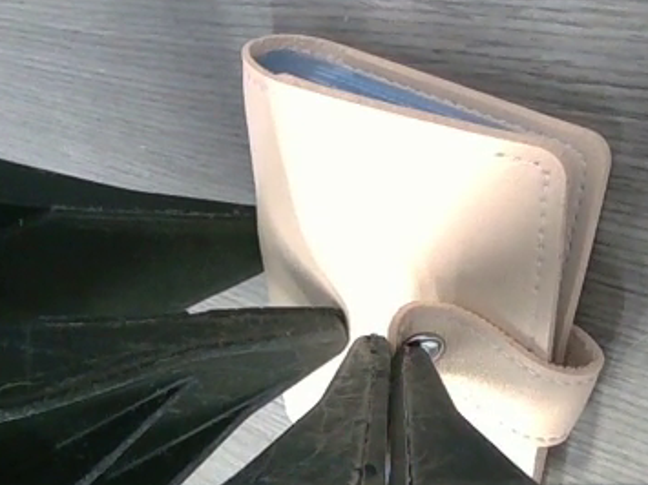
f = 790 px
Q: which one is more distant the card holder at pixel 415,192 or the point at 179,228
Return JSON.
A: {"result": "point at 179,228"}
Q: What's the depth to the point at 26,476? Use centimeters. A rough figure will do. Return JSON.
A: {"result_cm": 16}
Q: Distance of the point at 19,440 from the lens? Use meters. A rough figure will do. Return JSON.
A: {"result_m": 0.15}
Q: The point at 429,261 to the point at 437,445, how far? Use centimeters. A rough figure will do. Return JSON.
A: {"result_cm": 6}
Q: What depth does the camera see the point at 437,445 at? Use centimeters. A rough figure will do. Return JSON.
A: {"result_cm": 9}
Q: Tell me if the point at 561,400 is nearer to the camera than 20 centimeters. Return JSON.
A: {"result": true}
